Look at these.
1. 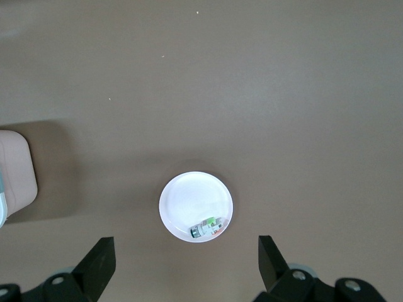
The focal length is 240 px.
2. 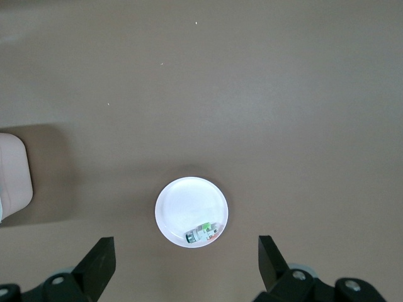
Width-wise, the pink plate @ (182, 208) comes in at 7.2 in.
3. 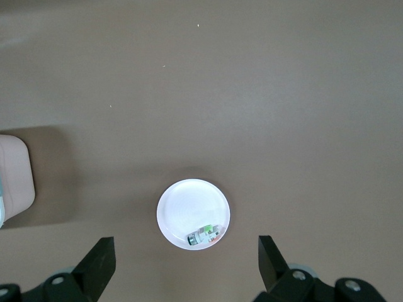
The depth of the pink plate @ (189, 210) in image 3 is 24.3 in.
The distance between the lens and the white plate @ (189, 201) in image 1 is 24.1 in.
